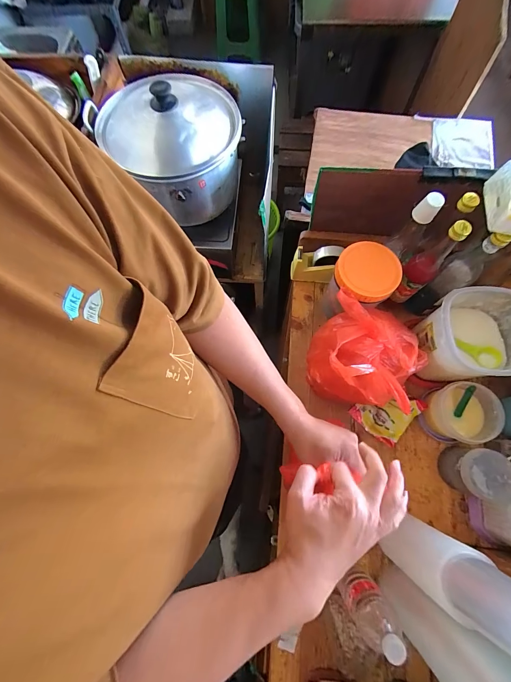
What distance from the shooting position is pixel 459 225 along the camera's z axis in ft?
1.566

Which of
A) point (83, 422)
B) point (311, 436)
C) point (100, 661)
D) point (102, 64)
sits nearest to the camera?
point (83, 422)

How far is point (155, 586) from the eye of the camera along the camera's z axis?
26.9 cm

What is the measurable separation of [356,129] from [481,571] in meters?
1.233

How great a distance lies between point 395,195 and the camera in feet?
1.867

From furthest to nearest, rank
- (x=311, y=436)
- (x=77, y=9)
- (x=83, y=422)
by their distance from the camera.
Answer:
(x=77, y=9) > (x=311, y=436) > (x=83, y=422)

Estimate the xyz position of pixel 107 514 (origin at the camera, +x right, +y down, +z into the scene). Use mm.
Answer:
(-112, 131, 219)

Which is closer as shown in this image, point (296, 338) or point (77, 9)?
point (296, 338)

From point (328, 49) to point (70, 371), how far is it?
2181 mm

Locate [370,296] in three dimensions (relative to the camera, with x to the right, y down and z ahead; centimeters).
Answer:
(22.0, -8.5, 55.5)

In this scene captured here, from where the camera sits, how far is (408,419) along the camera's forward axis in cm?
62.5

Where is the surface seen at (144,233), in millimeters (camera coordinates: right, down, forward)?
(-98, -95, 256)

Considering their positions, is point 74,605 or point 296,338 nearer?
point 74,605

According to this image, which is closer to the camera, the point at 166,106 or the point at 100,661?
the point at 100,661

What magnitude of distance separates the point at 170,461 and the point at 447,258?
2.081 ft

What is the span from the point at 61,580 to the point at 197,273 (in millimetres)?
291

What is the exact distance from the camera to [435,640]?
1.392ft

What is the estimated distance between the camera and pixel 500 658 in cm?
33.8

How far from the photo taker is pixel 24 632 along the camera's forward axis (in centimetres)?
16.5

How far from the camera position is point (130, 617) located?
0.239m

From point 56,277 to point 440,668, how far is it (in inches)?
25.61

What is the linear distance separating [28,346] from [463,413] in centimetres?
73.5

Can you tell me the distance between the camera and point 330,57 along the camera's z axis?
164.6 centimetres
